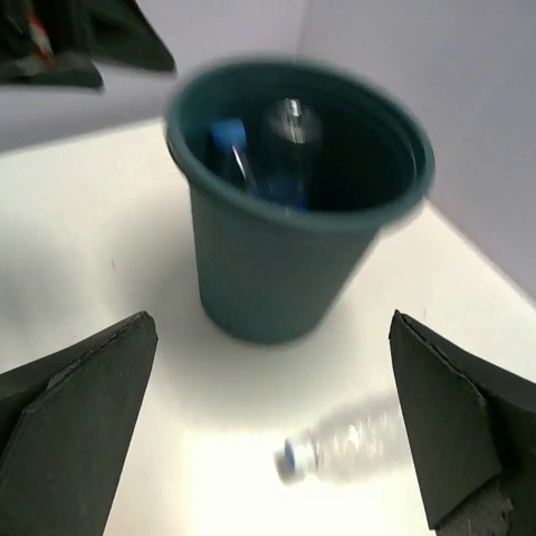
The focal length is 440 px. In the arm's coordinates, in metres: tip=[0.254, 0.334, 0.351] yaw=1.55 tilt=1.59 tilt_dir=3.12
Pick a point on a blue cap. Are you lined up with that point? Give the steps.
Blue cap: at (229, 131)
Where the gripper would land, going straight down: (212, 522)
Offset right in the image ≈ -0.032 m (as if seen from straight overhead; perspective puts the point's pixel right of the landing spot)
Offset up in the image ≈ 0.297 m
Image right, in the arm's axes = (cos(yaw), sin(yaw)) = (cos(1.55), sin(1.55)) = (0.021, 1.000)
Image up, in the arm's axes = (-sin(yaw), cos(yaw)) = (-1.000, 0.021)
Move = offset right · image right + offset up · image up = -0.032 · (0.021, 1.000) + 0.297 · (-1.000, 0.021) = (-0.298, -0.026) m
New position = tip + move = (0.254, 0.334) + (-0.298, -0.026) = (-0.044, 0.308) m
Length of the move = √((-0.298)² + (-0.026)²) = 0.299 m
Lined up (within 0.02 m)? 0.299 ≥ 0.02, so no
